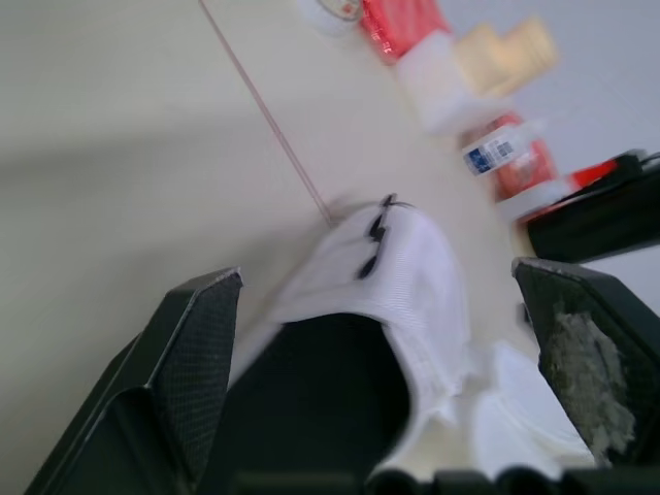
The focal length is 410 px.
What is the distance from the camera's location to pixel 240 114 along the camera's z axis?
0.23 metres

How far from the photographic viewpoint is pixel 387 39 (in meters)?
0.38

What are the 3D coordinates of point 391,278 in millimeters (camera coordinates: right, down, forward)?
(24, 12, 167)

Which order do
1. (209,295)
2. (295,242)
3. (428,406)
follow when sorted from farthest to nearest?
(295,242)
(428,406)
(209,295)

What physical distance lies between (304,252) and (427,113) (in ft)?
0.79

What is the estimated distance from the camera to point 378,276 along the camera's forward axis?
16.5 cm

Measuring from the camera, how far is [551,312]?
0.08 metres

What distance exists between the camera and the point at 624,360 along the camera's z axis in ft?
0.20

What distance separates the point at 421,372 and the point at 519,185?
37.0 centimetres

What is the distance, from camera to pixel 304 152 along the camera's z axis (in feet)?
0.85

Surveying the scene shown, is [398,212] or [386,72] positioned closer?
[398,212]

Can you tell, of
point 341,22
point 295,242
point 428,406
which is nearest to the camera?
point 428,406

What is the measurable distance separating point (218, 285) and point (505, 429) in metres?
0.18

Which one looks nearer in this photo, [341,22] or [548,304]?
[548,304]

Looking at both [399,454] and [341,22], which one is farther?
[341,22]

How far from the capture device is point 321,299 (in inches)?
6.21

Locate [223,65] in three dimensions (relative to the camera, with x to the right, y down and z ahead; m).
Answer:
(-0.065, -0.110, 0.237)

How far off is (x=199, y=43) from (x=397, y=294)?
18.4 centimetres

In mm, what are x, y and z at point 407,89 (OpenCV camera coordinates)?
(73, -157, 391)

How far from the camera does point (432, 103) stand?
1.258 ft

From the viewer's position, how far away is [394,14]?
0.37 metres

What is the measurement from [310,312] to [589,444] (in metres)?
0.10

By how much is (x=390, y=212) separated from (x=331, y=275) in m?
0.06
